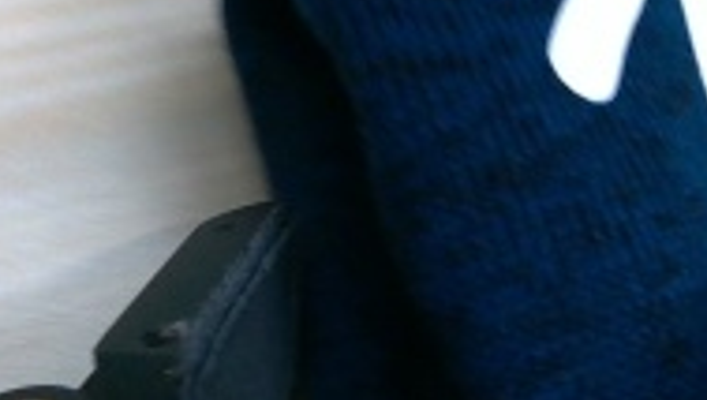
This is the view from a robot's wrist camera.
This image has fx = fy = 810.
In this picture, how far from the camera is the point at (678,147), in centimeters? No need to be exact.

9 centimeters.

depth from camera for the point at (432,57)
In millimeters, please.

87 millimeters or so.

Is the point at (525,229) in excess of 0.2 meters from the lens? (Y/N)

N

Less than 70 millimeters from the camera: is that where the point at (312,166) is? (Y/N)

N

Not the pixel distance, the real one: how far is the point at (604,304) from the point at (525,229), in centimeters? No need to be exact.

They're about 1 centimeter apart.

